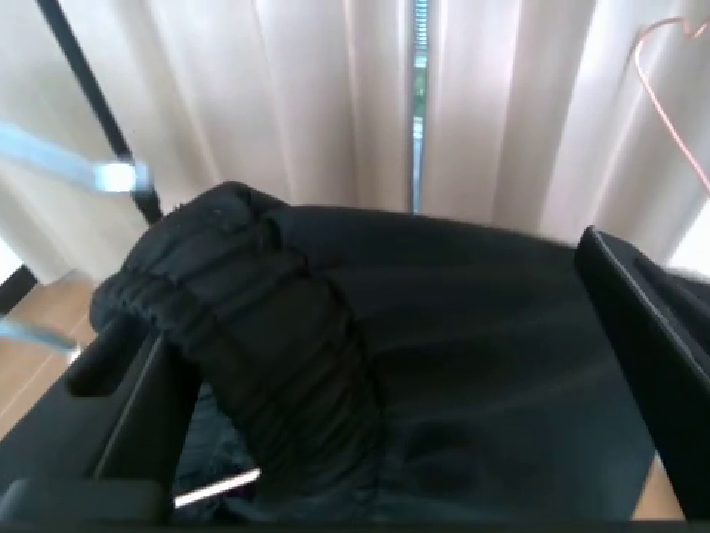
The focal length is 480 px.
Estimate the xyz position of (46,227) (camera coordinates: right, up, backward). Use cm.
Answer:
(-95.6, 12.2, -149.7)

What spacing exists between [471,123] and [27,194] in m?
1.321

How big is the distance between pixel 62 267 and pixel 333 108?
1.430 meters

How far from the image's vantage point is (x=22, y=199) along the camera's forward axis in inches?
55.84

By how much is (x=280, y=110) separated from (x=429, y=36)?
27.8 centimetres

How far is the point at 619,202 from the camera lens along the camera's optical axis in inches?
26.75

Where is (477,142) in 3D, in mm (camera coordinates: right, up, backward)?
(174, 175, -673)

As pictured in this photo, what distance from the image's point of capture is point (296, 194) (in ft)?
2.956

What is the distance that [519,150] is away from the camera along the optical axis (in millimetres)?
656

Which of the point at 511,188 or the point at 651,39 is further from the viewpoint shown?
the point at 511,188

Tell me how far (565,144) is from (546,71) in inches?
3.85

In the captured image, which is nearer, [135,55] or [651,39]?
[651,39]

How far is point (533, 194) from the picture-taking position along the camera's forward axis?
68.5 centimetres

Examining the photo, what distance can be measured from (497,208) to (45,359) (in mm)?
1535

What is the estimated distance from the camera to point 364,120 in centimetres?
71.3

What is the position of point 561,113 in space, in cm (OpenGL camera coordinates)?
(25.5, 18.9, -57.8)

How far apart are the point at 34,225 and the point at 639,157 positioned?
5.483 feet

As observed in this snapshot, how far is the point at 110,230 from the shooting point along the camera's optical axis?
4.356ft

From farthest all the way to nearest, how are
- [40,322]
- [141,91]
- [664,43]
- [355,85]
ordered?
[40,322], [141,91], [355,85], [664,43]

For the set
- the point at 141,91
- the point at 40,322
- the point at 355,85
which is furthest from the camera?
the point at 40,322

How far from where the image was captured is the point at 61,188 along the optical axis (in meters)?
1.266

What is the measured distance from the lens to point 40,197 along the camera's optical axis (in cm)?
136.2

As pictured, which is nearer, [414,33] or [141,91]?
[414,33]
